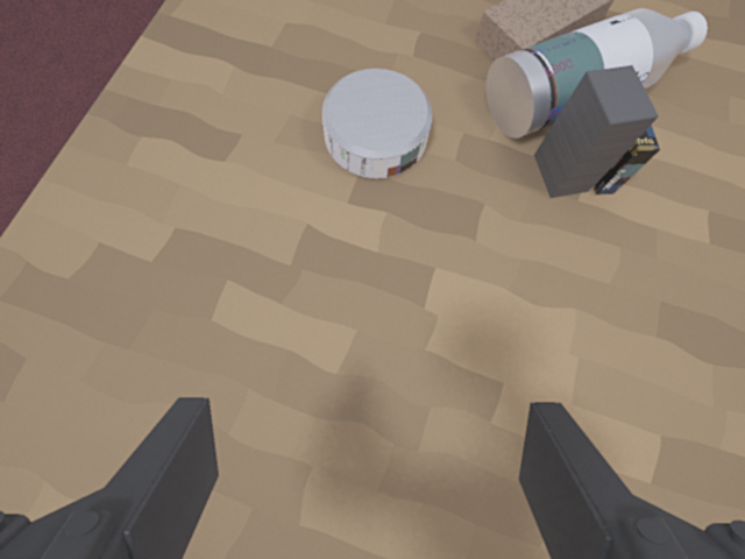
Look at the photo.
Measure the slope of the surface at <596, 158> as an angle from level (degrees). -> approximately 90°
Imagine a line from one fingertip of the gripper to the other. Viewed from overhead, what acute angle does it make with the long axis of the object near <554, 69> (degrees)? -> approximately 26°
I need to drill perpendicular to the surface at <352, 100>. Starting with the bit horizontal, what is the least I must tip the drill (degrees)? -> approximately 90°
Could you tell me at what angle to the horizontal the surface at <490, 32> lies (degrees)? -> approximately 90°
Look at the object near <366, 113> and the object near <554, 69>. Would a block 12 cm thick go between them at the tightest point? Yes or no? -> no
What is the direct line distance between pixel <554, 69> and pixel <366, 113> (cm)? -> approximately 14 cm
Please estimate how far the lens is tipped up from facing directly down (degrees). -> approximately 20°
